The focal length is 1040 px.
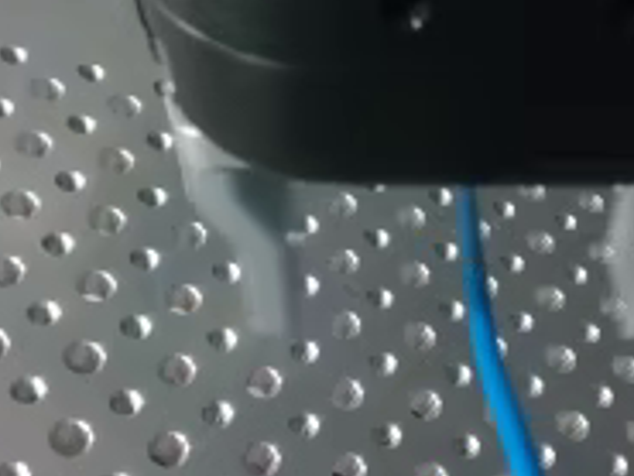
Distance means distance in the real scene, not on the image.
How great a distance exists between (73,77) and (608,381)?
0.538 ft

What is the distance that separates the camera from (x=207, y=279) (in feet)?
0.837

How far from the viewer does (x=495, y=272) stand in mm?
283

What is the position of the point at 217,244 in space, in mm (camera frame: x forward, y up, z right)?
(263, -2, -25)

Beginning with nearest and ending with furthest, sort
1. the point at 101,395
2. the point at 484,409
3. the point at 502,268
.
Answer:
the point at 101,395 < the point at 484,409 < the point at 502,268

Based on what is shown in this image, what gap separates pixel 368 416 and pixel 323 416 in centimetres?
1.1

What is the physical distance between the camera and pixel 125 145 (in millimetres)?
275

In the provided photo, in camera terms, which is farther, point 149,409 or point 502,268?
point 502,268

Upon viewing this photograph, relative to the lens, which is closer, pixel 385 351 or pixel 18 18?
pixel 385 351

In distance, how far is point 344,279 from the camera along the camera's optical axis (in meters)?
0.267

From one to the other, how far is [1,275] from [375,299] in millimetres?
91

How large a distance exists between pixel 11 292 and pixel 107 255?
0.024 meters

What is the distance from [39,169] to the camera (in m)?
0.263

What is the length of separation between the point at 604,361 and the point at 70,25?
174mm

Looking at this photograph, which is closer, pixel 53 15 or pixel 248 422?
pixel 248 422

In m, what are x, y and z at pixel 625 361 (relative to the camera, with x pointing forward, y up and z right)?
(0.277, -0.033, 0.084)

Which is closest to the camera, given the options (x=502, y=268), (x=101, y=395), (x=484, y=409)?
(x=101, y=395)

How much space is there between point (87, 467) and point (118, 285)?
47 mm

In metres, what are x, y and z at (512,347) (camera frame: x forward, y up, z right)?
(0.268, -0.029, 0.051)

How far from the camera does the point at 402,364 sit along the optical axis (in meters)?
0.255

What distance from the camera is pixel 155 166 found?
0.897 ft

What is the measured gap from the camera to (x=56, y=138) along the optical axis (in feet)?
0.885

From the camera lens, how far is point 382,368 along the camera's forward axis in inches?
10.14
